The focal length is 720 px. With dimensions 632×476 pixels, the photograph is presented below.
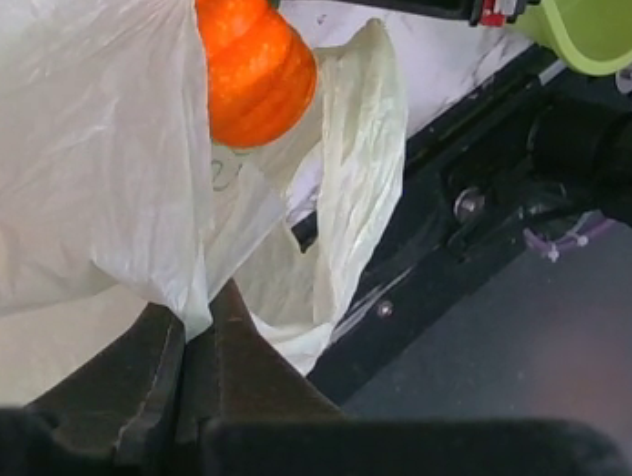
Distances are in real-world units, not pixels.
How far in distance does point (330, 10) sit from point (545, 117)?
0.660ft

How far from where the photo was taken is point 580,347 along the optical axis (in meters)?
0.69

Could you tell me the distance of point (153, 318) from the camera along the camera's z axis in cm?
11.2

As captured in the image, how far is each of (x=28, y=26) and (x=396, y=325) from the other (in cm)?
36.9

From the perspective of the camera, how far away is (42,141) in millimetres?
247

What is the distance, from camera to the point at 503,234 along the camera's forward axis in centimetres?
57.4

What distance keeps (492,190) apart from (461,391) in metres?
0.18

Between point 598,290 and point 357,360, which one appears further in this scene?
point 598,290

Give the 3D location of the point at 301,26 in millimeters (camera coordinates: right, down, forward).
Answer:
(-9, -123, 412)

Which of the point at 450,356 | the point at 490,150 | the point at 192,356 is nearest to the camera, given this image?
the point at 192,356

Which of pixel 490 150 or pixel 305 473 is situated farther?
pixel 490 150

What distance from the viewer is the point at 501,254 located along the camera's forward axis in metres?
0.58

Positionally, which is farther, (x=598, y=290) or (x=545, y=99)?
(x=598, y=290)

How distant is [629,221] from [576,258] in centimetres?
17.1

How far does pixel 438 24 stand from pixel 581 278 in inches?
11.64

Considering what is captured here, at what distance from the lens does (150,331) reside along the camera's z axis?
0.11 meters

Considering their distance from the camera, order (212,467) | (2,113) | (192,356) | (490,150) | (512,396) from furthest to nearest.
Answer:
(512,396) > (490,150) > (2,113) > (192,356) > (212,467)

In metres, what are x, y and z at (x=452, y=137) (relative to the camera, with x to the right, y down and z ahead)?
(0.095, -0.071, 0.514)

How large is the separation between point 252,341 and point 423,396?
1.664ft

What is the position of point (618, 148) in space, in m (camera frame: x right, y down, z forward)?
(0.190, -0.057, 0.473)

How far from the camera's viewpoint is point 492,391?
641 millimetres

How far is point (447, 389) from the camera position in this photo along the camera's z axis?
0.60m

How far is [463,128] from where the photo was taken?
0.52 m
